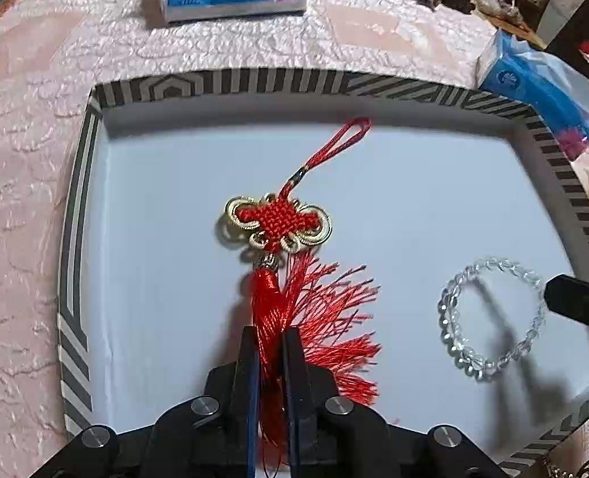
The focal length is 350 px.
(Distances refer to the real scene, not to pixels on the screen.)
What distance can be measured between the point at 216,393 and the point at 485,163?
9.66 inches

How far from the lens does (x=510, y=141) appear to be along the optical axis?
25.8 centimetres

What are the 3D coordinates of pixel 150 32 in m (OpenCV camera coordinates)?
(-0.117, -0.176, 0.242)

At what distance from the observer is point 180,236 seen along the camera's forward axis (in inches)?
6.37

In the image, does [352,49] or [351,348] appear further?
[352,49]

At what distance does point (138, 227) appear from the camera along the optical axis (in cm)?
16.0

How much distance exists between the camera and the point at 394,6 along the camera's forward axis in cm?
35.6

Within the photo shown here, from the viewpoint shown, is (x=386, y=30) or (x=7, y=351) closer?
(x=7, y=351)

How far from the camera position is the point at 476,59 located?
336 millimetres

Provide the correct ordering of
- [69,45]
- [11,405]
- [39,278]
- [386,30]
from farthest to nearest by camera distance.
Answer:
[386,30] → [69,45] → [39,278] → [11,405]

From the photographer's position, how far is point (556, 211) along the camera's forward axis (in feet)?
0.747

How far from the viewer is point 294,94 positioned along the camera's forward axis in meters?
0.200

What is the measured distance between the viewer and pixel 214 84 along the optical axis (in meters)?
0.180

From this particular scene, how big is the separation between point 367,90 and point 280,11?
151 mm

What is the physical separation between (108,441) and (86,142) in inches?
5.40

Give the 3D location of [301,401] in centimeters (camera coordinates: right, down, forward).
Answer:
(0.2, 4.2, 8.4)

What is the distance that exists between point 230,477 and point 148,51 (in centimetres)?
27.6

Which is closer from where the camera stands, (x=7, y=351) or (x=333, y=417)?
(x=333, y=417)

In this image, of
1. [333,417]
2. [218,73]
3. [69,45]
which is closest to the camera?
[333,417]

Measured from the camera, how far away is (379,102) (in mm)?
217

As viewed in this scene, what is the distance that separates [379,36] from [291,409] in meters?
0.336

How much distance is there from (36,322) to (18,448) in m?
0.063

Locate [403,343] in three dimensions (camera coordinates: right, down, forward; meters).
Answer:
(0.053, 0.050, 0.159)
